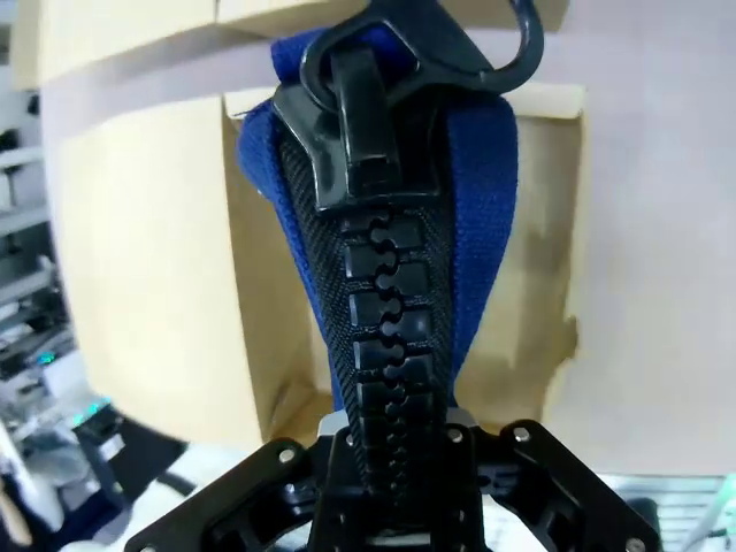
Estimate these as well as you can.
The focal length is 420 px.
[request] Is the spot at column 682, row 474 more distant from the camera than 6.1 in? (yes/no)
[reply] Yes
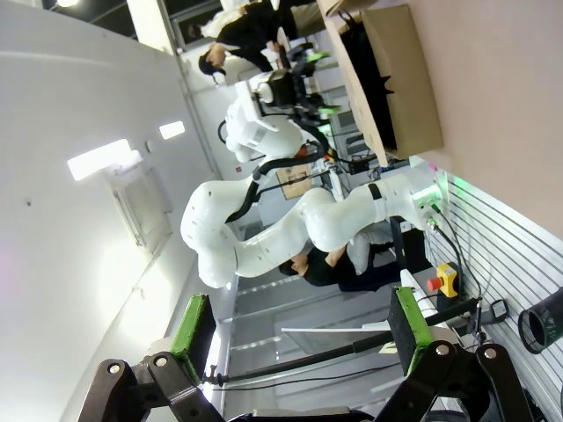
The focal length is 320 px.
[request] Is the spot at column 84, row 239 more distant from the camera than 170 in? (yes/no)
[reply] No
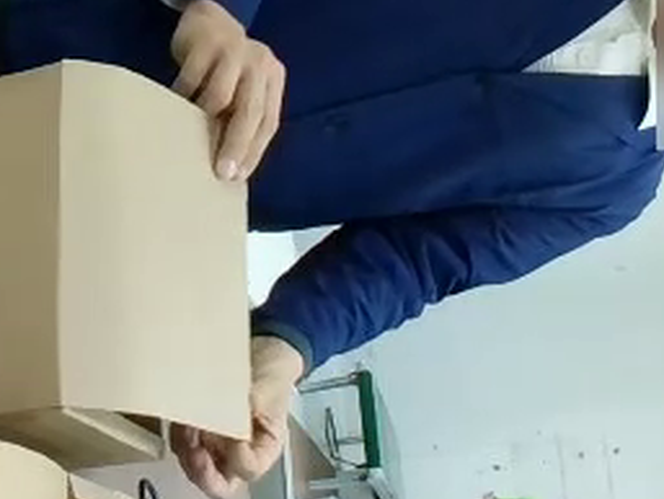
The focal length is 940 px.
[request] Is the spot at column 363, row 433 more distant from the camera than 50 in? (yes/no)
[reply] Yes
